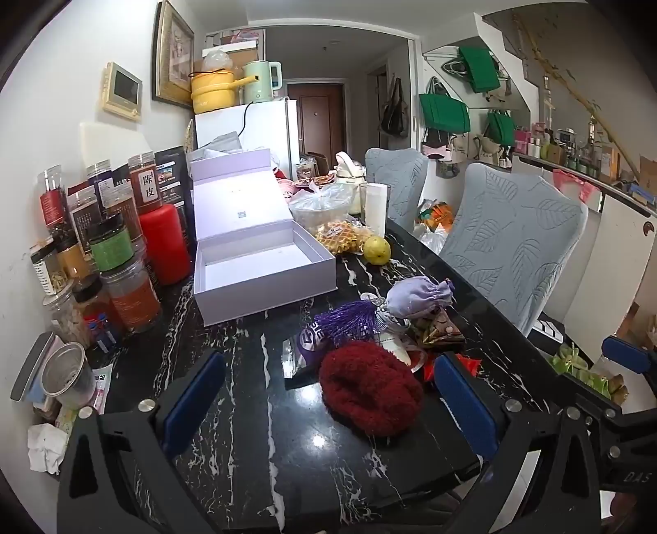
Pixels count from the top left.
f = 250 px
How far does the camera sit from the black table at <254, 431> (m)? Answer in a sentence. Answer: The black table at <254, 431> has a depth from the camera of 0.209 meters.
Where along the depth axis is the purple tassel at <349, 323>, counting from the camera (m)? Answer in a sentence. Answer: Relative to the camera, the purple tassel at <349, 323> sits at a depth of 0.267 meters.
So how far away from us is the spot at pixel <224, 115> in this picture (m)? Answer in a sentence. Answer: The spot at pixel <224, 115> appears at a camera distance of 0.954 meters.
Depth reading at the spot at pixel <205, 292> (m)? Answer in a sentence. Answer: The spot at pixel <205, 292> appears at a camera distance of 0.326 meters.
Estimate how far from the lens the spot at pixel <441, 219> is. I need it in m. Answer in a sentence. Answer: Measured from the camera, the spot at pixel <441, 219> is 2.010 meters away.
Could you check which is nearer to the camera, the spot at pixel <337, 493> or the spot at pixel <440, 237>? Answer in a sentence. Answer: Of the spot at pixel <440, 237> and the spot at pixel <337, 493>, the one nearer the lens is the spot at pixel <337, 493>.
